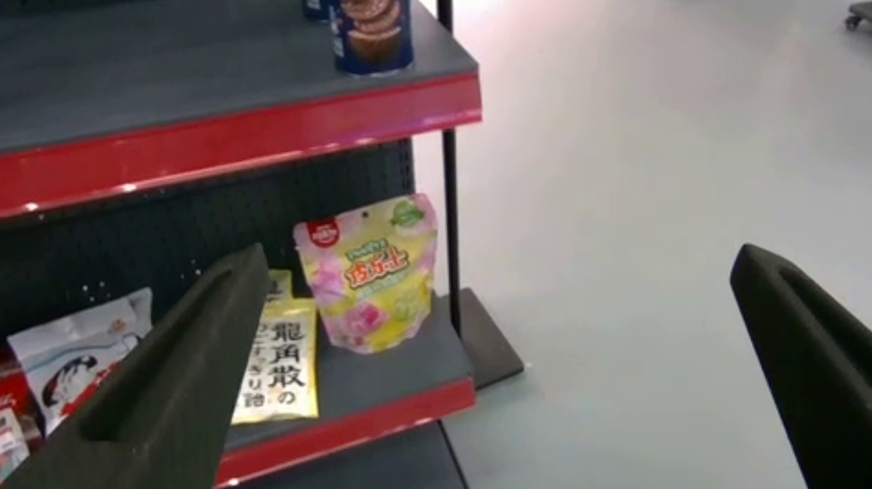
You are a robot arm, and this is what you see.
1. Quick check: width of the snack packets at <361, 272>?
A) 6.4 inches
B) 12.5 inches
A)
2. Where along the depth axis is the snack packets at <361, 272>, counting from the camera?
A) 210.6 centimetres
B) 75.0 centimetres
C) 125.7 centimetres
B)
